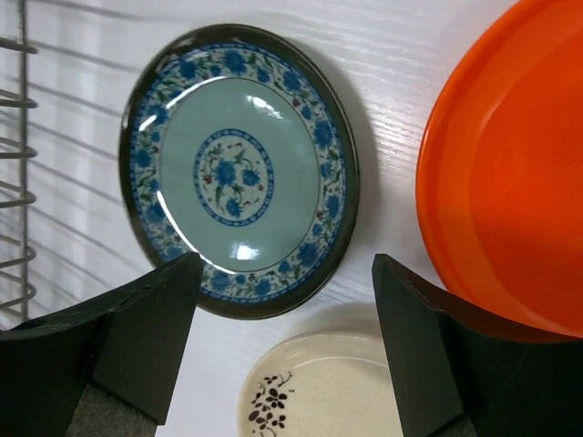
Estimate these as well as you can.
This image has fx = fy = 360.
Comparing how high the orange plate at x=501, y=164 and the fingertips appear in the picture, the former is higher.
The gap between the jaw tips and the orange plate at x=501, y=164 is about 4 inches.
